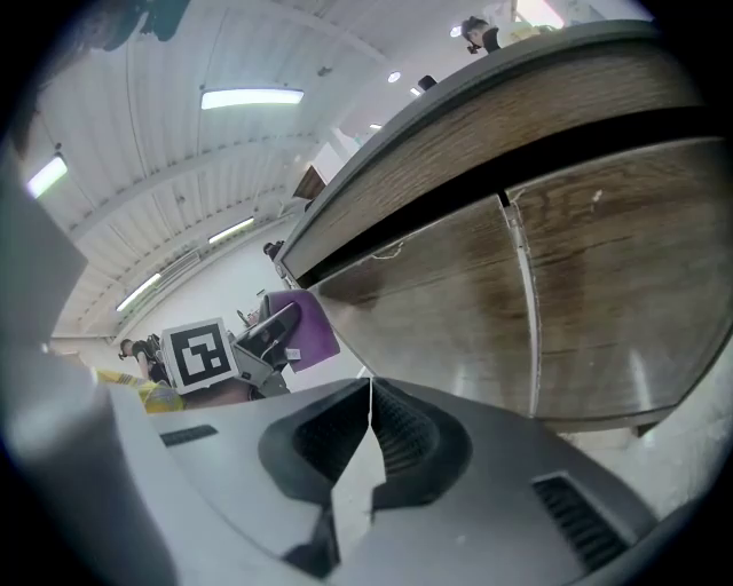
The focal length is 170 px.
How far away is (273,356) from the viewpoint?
0.723 feet

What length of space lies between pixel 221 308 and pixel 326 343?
16.502 ft

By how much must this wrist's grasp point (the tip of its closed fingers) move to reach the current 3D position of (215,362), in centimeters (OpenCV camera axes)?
(-14.8, 1.6, 2.6)

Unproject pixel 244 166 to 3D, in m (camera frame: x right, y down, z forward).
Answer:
(-2.191, -2.226, 2.215)

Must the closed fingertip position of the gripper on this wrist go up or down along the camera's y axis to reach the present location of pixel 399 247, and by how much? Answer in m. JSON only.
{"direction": "up", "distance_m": 0.105}

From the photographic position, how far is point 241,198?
9.782ft

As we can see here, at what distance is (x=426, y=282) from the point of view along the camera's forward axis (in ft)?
0.649

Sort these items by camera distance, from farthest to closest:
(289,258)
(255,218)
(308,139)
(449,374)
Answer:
1. (255,218)
2. (308,139)
3. (289,258)
4. (449,374)

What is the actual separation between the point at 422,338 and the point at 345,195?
22.8cm

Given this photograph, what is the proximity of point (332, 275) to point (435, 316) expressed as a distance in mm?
173

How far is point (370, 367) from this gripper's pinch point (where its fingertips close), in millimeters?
373

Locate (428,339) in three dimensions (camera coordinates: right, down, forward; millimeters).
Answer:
(91, 71, 256)

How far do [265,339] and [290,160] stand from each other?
169.48 inches

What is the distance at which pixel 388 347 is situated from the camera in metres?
0.330

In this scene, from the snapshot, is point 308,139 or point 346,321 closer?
point 346,321

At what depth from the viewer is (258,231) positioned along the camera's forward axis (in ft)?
14.099

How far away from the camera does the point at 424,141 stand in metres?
0.108

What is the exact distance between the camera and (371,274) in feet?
0.774

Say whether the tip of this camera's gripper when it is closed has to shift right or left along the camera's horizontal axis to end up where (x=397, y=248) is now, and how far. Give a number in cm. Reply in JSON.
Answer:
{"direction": "right", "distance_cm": 3.9}

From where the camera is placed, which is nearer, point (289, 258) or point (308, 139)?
point (289, 258)

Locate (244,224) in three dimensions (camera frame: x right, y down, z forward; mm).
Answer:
(-3013, -1658, 3461)

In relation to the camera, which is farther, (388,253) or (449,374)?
(449,374)

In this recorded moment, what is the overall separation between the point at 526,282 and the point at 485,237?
0.062m

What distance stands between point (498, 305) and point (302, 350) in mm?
272

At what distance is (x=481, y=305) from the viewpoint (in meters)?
0.175

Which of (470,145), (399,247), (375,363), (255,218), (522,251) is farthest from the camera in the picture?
(255,218)

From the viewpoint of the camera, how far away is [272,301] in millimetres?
240
